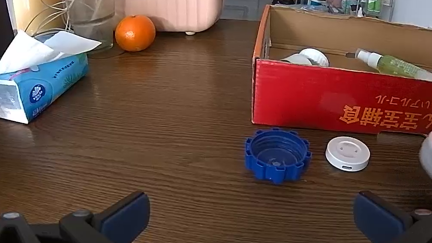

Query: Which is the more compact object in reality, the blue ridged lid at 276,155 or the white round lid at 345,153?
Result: white round lid
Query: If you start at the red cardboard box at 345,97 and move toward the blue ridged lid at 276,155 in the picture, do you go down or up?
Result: down
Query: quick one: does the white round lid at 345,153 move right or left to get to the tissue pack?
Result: left
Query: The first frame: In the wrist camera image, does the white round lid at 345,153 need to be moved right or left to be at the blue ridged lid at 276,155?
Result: left
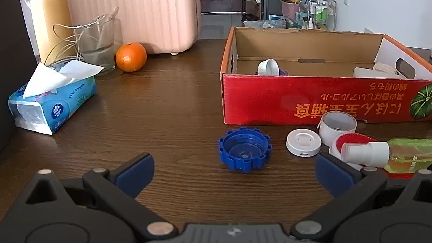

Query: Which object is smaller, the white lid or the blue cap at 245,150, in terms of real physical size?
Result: white lid
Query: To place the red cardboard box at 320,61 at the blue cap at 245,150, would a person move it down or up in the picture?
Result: down
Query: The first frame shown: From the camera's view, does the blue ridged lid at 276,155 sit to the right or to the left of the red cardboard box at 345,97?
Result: left
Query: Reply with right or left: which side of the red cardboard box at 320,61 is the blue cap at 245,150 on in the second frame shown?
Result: left
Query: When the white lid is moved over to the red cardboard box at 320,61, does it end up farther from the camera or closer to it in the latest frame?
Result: farther
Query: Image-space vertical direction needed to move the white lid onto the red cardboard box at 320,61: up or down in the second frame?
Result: up
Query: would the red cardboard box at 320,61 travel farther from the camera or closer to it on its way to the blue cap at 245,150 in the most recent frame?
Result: closer
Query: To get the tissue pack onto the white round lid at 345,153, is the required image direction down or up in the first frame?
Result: down
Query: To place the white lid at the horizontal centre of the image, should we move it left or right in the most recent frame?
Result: left
